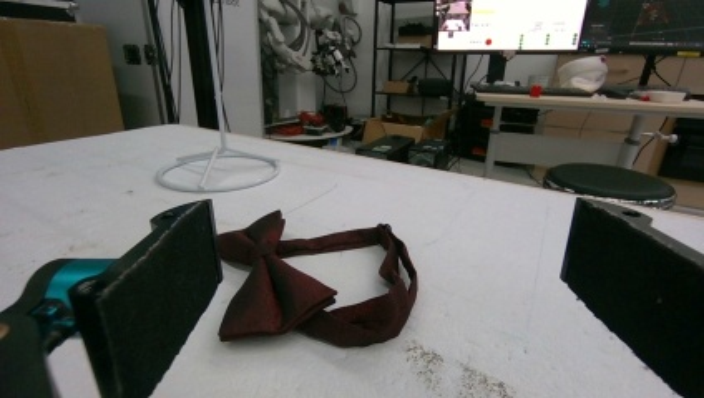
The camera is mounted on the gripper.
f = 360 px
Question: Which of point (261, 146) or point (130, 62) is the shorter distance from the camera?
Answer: Point (261, 146).

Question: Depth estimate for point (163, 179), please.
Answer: Around 0.39 metres.

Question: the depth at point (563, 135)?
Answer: Around 2.07 metres.

